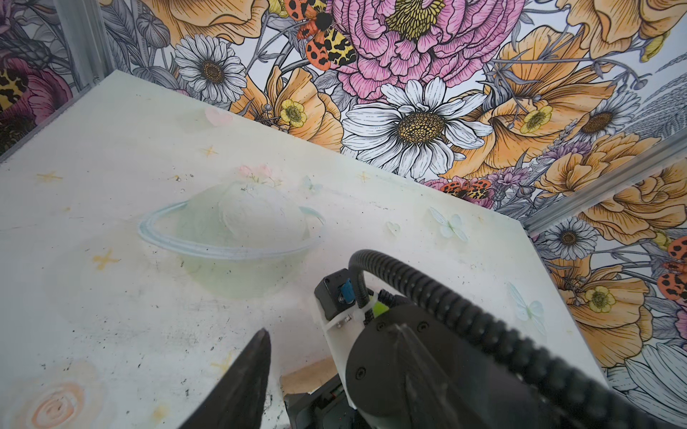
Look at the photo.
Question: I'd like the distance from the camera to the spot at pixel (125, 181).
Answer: 34.5cm.

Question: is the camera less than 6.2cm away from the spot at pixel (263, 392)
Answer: Nope.

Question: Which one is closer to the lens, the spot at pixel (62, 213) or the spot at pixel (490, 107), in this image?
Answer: The spot at pixel (62, 213).

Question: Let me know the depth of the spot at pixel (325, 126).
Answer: 55.4cm.

